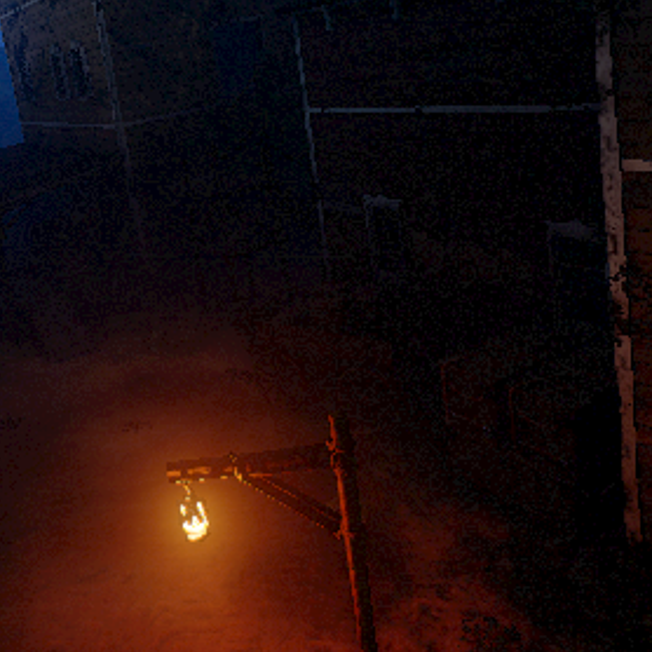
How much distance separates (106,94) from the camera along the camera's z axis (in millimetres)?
18628

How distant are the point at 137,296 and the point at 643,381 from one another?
1468cm

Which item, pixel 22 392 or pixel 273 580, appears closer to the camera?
pixel 273 580

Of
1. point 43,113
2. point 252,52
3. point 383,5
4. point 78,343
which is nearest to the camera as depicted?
point 383,5

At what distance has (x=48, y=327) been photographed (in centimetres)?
1796

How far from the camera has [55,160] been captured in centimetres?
2076

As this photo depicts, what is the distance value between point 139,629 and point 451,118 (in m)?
8.76

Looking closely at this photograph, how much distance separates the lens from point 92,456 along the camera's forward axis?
43.5 ft

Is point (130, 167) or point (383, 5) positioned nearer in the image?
point (383, 5)

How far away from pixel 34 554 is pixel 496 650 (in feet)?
20.1

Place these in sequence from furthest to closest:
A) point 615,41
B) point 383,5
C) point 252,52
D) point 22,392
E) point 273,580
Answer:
point 252,52 > point 22,392 > point 383,5 > point 273,580 > point 615,41

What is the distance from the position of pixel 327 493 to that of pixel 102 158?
1165 cm

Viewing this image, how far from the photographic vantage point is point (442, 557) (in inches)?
416

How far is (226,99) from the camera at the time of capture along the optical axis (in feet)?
73.1

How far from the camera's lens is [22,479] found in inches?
500

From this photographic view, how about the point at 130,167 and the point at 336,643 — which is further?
the point at 130,167

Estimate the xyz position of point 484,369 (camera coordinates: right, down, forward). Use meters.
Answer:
(2.01, 0.48, 11.18)

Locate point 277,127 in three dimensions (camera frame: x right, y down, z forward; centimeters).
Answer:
(-128, -521, 1932)

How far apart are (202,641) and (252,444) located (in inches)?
169

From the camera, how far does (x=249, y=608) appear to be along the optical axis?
9.84m

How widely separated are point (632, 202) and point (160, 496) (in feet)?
26.4

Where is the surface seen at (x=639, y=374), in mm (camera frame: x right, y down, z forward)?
(2804, 349, 8049)

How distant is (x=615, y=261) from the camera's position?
25.4ft
